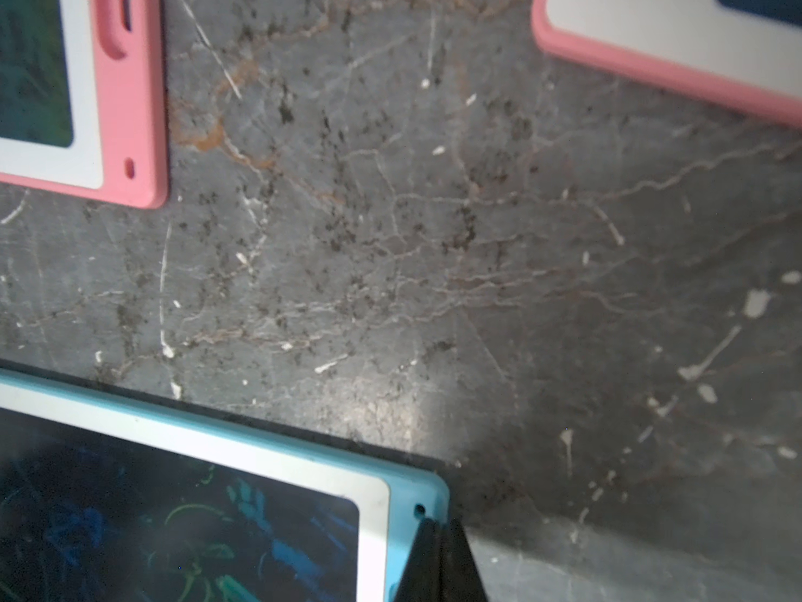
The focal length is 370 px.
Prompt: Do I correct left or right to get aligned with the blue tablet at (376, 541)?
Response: Left

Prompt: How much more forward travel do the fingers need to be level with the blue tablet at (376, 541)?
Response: 0.2 inches

